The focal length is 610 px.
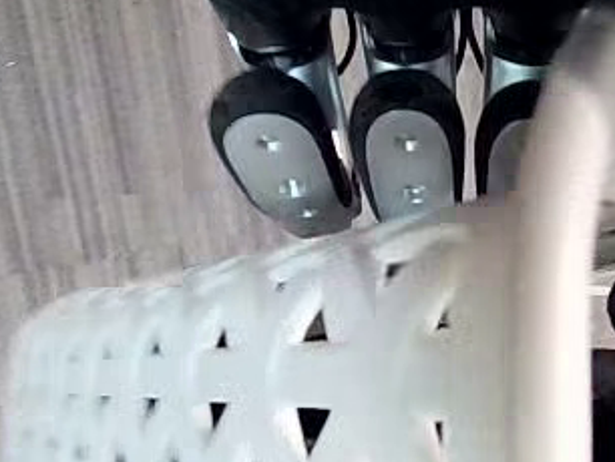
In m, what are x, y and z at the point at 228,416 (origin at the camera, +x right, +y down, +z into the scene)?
(-0.010, 0.025, 0.083)

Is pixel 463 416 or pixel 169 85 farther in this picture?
pixel 169 85

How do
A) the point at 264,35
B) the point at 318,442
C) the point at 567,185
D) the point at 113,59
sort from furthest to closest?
the point at 113,59
the point at 264,35
the point at 318,442
the point at 567,185

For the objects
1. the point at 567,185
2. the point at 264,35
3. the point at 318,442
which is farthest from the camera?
the point at 264,35

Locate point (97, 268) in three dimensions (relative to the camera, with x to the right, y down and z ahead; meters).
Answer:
(-0.283, 0.055, 0.948)

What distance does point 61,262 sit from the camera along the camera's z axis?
905 mm

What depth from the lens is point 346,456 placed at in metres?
0.063

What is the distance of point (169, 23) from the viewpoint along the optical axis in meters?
1.106

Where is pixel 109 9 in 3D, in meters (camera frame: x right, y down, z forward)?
(-0.275, -0.321, 1.012)

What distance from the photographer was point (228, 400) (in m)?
0.084

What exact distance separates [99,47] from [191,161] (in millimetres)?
215

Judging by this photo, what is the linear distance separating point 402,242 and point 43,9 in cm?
96.8

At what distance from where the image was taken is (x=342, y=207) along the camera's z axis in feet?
0.430

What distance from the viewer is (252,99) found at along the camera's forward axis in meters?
0.115

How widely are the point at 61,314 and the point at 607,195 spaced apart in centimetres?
13.5

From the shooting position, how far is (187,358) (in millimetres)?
98

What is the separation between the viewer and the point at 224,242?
3.812ft

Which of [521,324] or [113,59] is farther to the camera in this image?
[113,59]

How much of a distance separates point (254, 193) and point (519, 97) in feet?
0.211

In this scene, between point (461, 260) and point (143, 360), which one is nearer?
point (461, 260)

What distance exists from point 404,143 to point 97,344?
0.072 m

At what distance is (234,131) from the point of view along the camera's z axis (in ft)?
0.396
